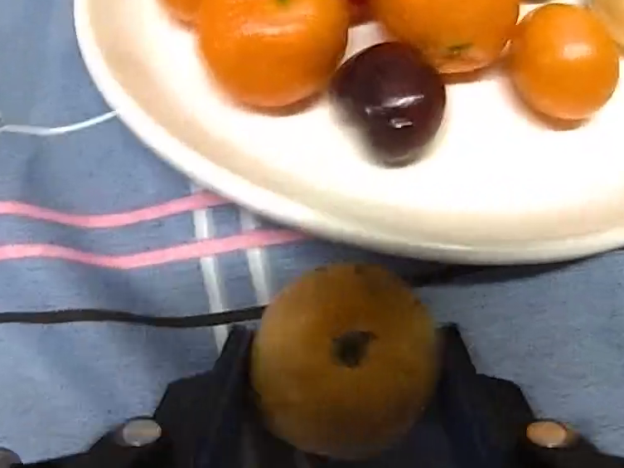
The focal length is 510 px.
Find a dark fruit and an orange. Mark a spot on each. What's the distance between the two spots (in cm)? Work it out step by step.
Dark fruit: at (389, 93), depth ≈ 12.7 cm
Orange: at (274, 22), depth ≈ 12.6 cm
Offset across the image ≈ 3.5 cm
Depth offset = 12.7 - 12.6 = 0.1 cm
Total distance = sqrt(offset across the image^2 + depth offset^2) = sqrt(3.5^2 + 0.1^2) = 3.5 cm
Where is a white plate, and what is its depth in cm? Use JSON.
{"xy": [500, 191], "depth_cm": 14.2}
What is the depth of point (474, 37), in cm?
13.5
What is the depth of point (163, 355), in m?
0.12
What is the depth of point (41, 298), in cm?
12.6
